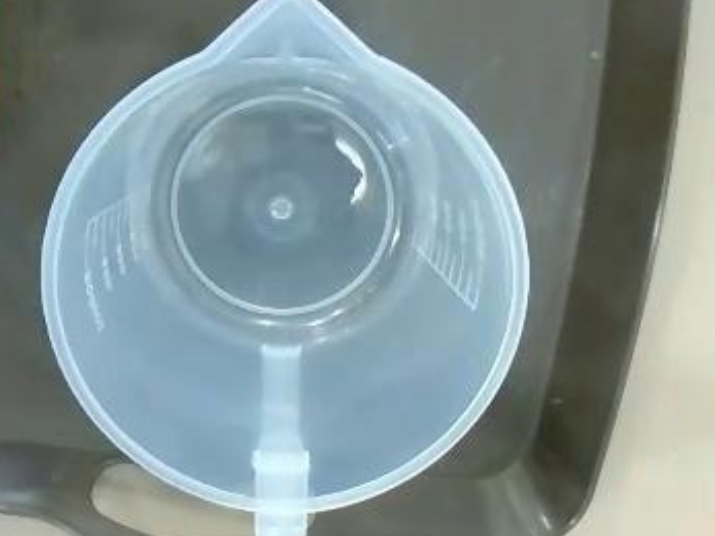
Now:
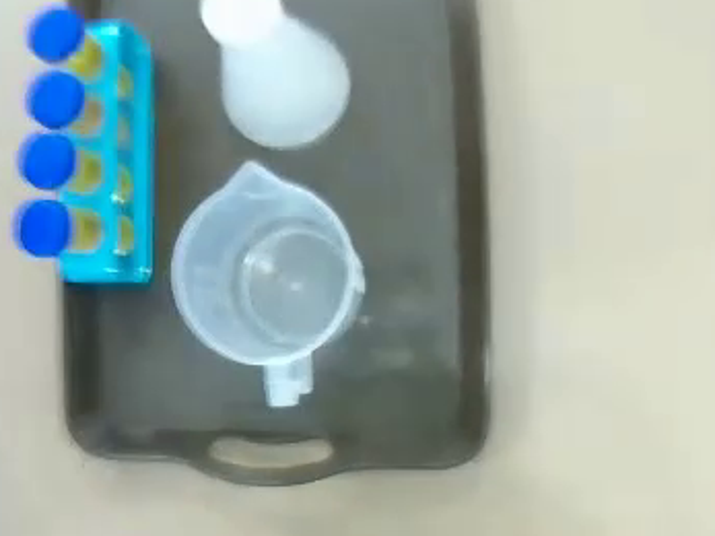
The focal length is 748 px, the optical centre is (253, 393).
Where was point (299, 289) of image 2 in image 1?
[291, 215]
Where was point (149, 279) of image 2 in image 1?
out of view
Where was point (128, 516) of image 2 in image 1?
out of view
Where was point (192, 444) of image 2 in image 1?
[62, 479]
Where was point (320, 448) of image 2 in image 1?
hidden
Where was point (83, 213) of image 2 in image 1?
out of view
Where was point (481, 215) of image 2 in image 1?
[663, 144]
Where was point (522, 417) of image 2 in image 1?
[616, 460]
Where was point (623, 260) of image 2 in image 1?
out of view
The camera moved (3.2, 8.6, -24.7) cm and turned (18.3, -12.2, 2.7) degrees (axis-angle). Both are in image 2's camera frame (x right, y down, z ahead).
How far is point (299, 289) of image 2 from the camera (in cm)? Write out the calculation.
In image 1: (291, 215)
Lens distortion: small
Corrected for the turn = (291, 215) rotated by (-18.3, 12.2, -2.7) degrees = (450, 451)
Shift in y = 451 - 289 = 162 px
Pixels from centre = 451 - 393 = 58 px
Depth = (focal length · move down - pixels from centre · move ahead) / shift = (748 · 8.6 - 58 · (-24.7)) / 162 = (6432.8 - (-1432.6)) / 162 = 7865.4 / 162 = 48.6 cm
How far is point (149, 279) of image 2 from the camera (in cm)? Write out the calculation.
In image 1: out of view, so can't triangulate
Estimated depth ≈ 51.2 cm
